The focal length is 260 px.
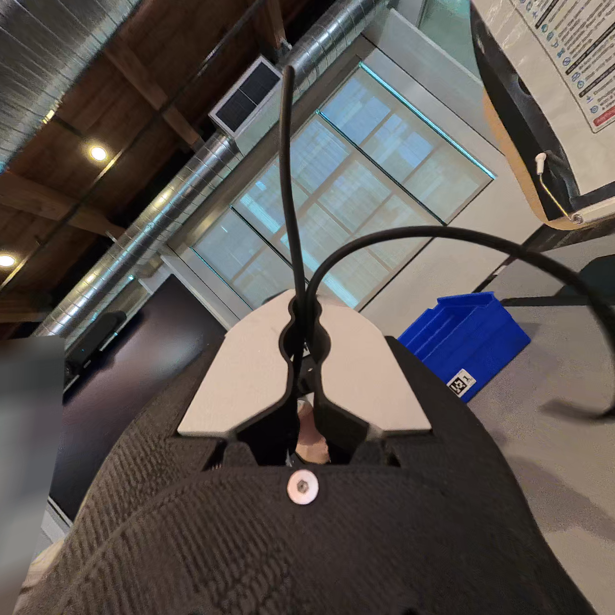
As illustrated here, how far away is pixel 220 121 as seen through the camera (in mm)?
2240

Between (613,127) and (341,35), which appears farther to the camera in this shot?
(341,35)

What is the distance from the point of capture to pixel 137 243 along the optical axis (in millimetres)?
2457

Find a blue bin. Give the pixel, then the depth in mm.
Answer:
(466, 339), 417 mm

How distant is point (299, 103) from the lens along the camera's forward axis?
9.880 feet

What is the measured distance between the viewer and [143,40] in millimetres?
1982

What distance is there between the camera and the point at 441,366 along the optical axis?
0.420 metres

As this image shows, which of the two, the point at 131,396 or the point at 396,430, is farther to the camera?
the point at 131,396

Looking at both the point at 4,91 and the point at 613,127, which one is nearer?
the point at 613,127

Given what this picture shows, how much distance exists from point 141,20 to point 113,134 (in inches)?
33.78

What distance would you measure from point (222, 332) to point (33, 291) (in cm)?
276.2

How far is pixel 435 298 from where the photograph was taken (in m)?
2.862

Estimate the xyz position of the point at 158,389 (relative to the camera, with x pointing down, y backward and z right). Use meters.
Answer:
(0.514, -1.607, -0.929)

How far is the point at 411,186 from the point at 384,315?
1542 mm

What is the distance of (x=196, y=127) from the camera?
9.125ft

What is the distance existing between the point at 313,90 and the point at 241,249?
2.025m

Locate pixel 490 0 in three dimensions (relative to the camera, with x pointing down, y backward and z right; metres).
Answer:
(-0.339, -0.285, 0.202)

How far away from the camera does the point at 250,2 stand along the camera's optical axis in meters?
2.269

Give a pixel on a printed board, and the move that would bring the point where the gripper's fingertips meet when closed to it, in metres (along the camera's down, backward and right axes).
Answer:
(565, 66), offset (-0.231, -0.110, 0.257)
